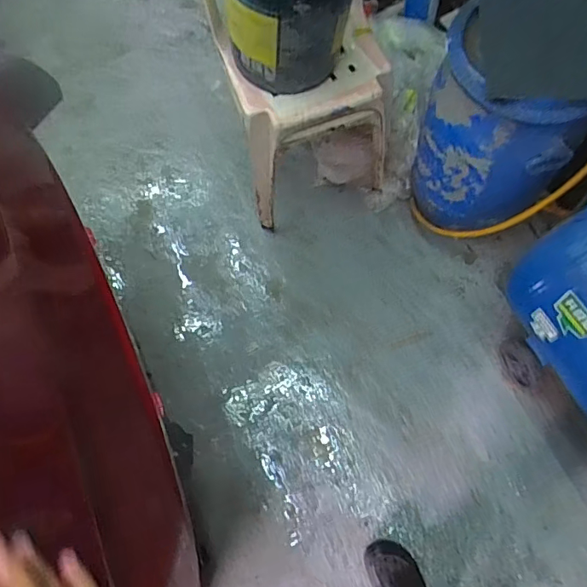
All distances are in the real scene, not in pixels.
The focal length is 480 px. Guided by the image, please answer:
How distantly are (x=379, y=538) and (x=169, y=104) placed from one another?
164.3 cm

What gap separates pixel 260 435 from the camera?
1314 mm

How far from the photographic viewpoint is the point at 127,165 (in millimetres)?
1723

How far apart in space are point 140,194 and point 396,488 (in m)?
1.23

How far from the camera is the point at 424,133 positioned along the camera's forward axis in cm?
137.4

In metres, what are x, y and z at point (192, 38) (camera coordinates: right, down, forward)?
(-0.409, -1.021, 2.002)

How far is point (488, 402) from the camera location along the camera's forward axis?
52.66 inches

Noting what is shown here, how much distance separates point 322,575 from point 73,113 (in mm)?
1734

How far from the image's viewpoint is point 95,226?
1.64m

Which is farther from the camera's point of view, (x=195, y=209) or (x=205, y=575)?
(x=195, y=209)

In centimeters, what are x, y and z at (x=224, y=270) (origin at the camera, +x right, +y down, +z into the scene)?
(-21.5, -7.0, 150.4)

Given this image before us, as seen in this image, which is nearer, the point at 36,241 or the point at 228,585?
the point at 36,241

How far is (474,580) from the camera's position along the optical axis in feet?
3.83

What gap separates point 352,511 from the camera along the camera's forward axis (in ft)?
4.01

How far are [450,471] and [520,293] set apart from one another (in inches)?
19.59

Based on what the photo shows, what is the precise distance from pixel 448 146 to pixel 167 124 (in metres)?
1.06

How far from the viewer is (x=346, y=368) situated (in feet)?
4.52

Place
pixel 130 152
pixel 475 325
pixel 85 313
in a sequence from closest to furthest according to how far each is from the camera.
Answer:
pixel 85 313 → pixel 475 325 → pixel 130 152

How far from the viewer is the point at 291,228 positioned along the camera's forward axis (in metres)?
1.56

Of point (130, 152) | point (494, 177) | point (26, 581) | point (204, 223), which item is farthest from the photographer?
point (130, 152)

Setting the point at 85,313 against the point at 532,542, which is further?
the point at 532,542

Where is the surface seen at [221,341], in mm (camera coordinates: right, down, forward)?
(-215, 143, 1423)

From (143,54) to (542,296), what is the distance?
5.638ft
